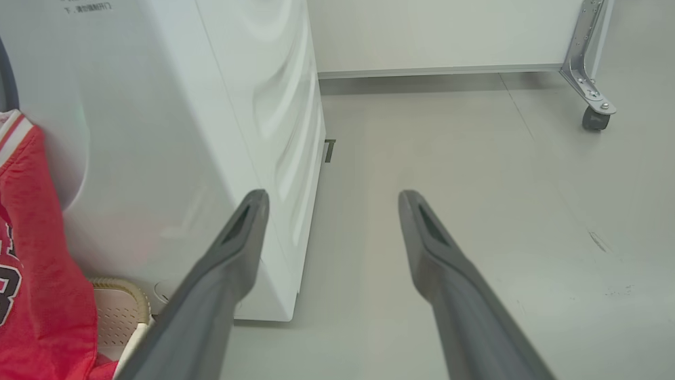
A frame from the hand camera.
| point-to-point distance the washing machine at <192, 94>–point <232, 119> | 5.5cm. |
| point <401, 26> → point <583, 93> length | 38.7cm. |
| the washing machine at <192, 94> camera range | 19.7cm. |
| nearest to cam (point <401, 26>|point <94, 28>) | Point <94, 28>. |
